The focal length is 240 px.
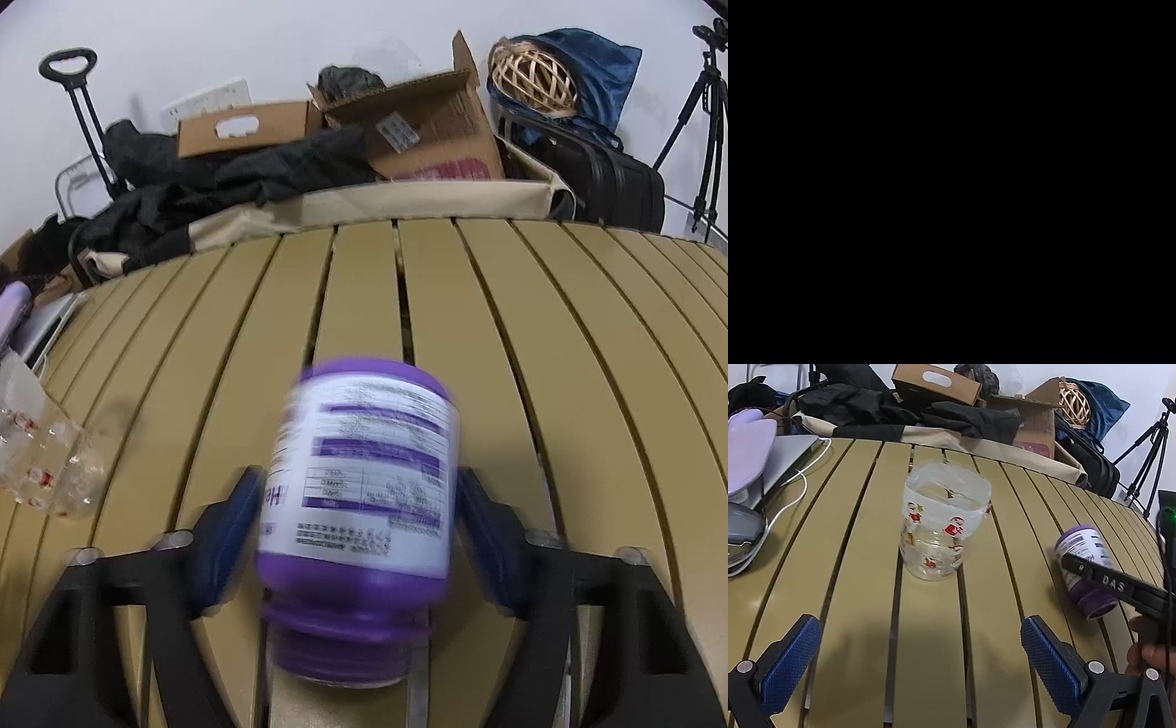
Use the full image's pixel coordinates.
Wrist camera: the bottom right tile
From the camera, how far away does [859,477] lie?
0.32m

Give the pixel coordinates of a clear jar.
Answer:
(943, 526)

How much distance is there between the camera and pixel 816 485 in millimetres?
282

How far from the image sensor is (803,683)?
126 mm

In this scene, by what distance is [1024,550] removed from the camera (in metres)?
0.29

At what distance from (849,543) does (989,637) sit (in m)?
0.17

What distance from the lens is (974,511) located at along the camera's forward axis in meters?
0.17

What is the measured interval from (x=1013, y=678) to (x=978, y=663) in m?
0.04

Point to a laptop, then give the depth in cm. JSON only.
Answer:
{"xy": [782, 456], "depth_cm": 27.9}

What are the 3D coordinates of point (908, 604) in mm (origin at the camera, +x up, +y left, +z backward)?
(-51, 37, -200)

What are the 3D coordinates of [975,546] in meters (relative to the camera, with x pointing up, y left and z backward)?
(0.000, -0.027, -0.274)

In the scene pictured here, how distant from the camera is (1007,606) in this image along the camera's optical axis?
0.738 feet

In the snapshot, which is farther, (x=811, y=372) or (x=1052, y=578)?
(x=811, y=372)

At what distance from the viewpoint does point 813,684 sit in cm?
12.9

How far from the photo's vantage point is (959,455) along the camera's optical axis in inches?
17.61

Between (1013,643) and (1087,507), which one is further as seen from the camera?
(1087,507)

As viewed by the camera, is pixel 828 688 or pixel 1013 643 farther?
pixel 1013 643

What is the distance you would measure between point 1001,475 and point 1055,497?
11.8cm

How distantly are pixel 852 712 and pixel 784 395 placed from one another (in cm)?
103.1
